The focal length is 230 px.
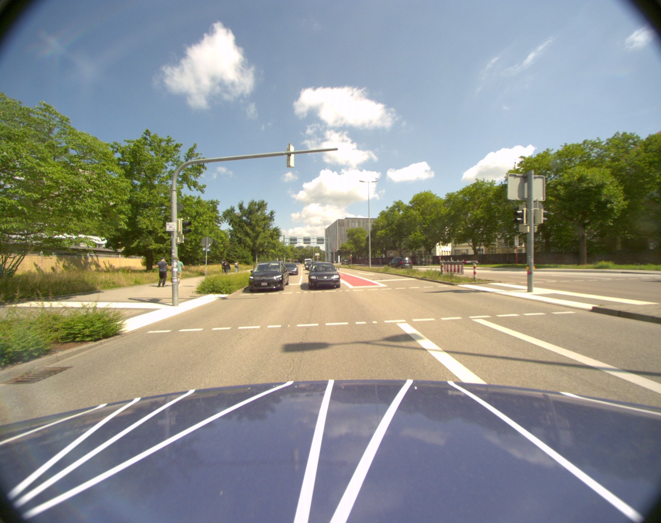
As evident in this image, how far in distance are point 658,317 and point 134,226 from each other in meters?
29.1

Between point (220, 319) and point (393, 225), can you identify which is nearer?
point (220, 319)

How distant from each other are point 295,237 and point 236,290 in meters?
44.4

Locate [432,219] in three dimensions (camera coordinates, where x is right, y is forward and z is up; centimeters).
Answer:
(2283, 5276, 1007)

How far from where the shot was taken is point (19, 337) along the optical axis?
3.77 meters

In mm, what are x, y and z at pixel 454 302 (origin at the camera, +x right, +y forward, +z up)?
(4385, 8288, -1376)

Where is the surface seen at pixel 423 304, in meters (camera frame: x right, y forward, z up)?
(3.26, 8.29, -1.43)

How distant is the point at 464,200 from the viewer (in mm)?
46929

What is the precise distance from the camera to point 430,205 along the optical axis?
54.9m

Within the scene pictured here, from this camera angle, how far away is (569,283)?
39.9ft

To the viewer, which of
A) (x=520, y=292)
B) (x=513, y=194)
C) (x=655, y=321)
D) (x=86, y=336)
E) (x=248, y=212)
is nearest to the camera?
(x=86, y=336)

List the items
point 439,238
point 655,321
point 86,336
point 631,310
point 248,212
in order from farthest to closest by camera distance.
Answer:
point 248,212 > point 439,238 > point 631,310 > point 655,321 > point 86,336

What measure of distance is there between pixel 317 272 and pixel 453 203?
4578 cm

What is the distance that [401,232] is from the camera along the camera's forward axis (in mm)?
61066

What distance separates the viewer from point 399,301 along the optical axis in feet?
29.1

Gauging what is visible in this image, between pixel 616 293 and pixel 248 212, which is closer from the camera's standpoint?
pixel 616 293

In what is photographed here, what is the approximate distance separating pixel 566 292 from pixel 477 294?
342cm

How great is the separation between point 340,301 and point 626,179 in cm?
4468

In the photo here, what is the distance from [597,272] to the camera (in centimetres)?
1676

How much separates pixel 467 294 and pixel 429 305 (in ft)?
9.77

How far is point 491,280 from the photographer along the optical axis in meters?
14.4

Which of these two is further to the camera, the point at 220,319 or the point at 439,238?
the point at 439,238

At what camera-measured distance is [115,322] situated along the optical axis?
5025 millimetres
